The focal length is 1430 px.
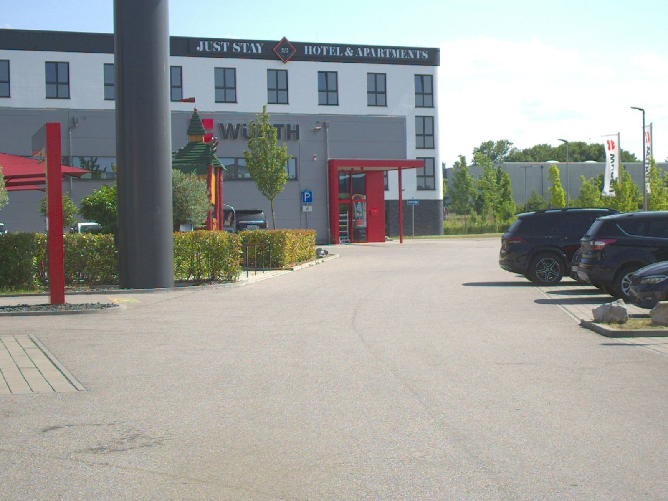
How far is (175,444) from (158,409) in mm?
2008

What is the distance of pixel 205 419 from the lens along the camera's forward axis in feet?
38.0

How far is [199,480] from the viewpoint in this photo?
8.71m

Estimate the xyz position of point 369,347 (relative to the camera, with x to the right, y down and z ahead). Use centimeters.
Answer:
(46, 122, 1818)

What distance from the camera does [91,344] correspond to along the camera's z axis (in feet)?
62.0

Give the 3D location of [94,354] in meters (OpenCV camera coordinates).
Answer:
(-2.91, 1.26, 17.43)

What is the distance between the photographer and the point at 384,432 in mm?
10771

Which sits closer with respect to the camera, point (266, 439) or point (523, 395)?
point (266, 439)

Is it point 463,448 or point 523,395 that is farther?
point 523,395

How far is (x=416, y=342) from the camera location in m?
18.7

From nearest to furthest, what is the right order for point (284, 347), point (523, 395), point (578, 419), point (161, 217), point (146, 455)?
point (146, 455)
point (578, 419)
point (523, 395)
point (284, 347)
point (161, 217)

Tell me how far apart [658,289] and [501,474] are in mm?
14169

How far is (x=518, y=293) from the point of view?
29.6m

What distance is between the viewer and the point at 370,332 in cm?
2072

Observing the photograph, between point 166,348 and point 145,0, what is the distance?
14844 mm

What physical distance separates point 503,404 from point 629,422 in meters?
1.40

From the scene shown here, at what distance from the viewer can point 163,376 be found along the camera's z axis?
586 inches

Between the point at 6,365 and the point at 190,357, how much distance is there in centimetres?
217

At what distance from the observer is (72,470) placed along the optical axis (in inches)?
365

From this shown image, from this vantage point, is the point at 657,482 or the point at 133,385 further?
the point at 133,385

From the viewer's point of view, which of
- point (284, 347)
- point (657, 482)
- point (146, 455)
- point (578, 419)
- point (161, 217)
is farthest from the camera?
point (161, 217)

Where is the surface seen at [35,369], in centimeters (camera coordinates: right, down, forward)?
(-328, 129, 1571)

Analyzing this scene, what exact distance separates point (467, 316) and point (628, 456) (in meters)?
14.0
